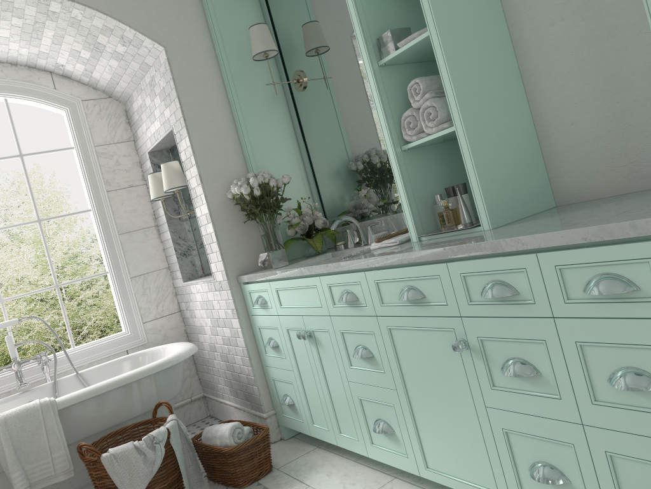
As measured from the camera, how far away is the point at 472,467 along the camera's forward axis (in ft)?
7.46

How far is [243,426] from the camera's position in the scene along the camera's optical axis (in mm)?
3435

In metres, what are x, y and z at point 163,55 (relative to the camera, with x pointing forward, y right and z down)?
(3.80, -1.10, -1.11)

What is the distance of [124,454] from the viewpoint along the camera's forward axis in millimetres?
2869

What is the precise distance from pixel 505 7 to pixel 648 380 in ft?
5.49

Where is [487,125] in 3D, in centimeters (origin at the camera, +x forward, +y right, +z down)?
(234, 67, -39)

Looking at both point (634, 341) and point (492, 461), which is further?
point (492, 461)

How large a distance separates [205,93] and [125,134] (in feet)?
4.07

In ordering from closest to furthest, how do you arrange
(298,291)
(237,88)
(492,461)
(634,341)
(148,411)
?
(634,341) → (492,461) → (298,291) → (148,411) → (237,88)

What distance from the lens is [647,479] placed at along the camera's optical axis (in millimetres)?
1647

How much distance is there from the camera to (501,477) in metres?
2.14

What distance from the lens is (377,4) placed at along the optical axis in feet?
8.93

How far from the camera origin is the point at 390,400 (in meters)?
2.64

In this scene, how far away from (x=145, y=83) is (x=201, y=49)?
1.99 feet

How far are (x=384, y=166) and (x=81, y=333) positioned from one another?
289 inches

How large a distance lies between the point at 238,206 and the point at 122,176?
4.53ft

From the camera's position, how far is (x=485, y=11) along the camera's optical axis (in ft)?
8.00

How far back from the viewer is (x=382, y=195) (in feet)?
11.4

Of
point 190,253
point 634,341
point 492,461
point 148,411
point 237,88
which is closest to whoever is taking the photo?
point 634,341

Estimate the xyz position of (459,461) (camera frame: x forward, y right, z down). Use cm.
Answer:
(233, 56, 100)

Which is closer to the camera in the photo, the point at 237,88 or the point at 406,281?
the point at 406,281

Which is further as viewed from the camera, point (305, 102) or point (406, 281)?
point (305, 102)

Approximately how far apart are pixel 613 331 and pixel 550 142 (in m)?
1.08
